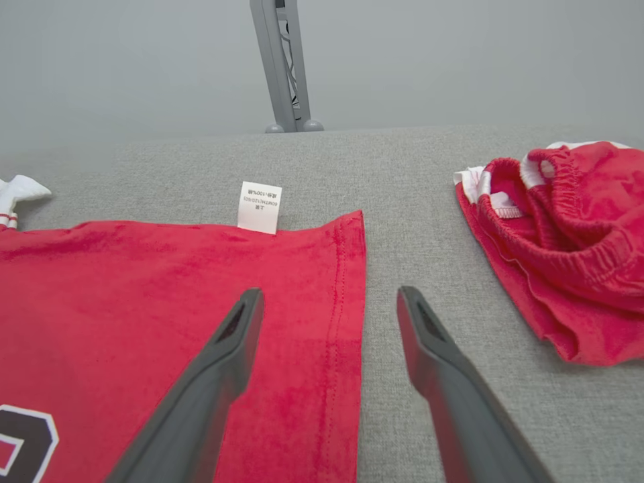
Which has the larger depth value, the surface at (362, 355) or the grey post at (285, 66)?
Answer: grey post at (285, 66)
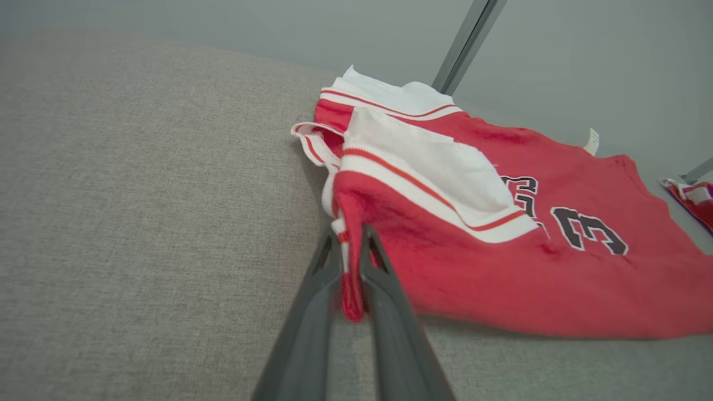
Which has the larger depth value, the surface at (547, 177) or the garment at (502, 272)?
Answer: surface at (547, 177)
